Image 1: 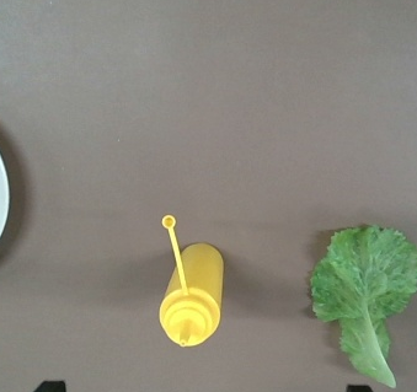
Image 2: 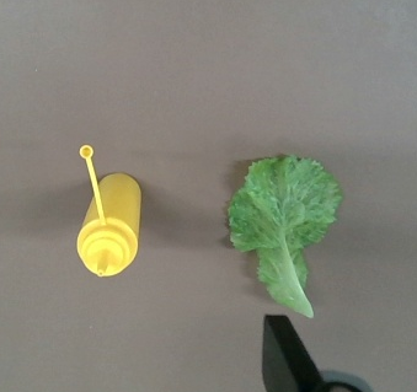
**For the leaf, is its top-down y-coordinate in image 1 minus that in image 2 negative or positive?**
positive

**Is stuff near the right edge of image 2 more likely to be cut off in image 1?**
yes

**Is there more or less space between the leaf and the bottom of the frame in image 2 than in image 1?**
more

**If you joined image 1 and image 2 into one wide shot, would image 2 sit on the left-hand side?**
no

